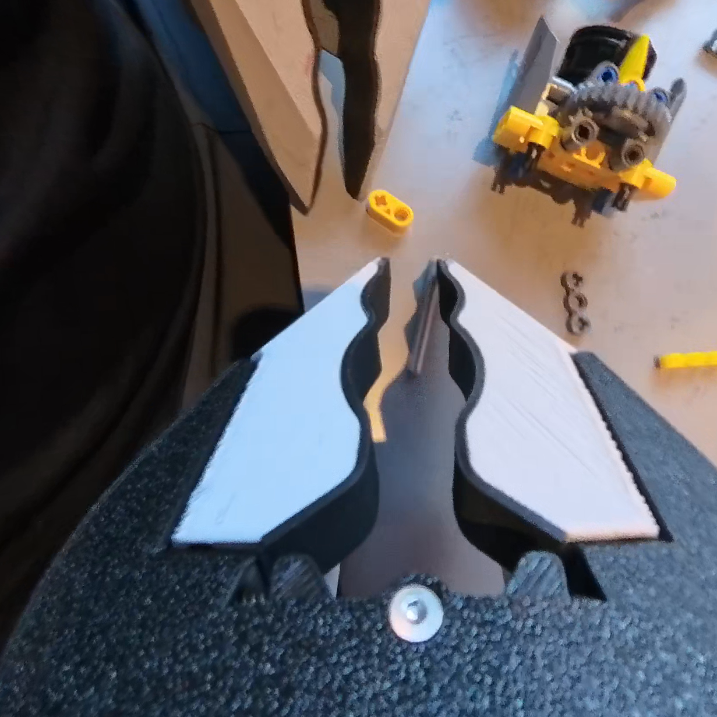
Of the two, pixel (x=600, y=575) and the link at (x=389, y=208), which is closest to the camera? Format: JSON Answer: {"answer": "pixel (x=600, y=575)"}
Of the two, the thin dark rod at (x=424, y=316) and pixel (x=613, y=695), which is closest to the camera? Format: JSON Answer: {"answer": "pixel (x=613, y=695)"}
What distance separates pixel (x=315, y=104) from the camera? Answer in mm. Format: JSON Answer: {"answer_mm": 120}
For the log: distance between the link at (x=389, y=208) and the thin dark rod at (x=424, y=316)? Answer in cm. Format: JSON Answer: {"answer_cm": 4}
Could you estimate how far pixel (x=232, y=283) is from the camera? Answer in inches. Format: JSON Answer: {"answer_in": 9}
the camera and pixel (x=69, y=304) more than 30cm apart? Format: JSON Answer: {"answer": false}
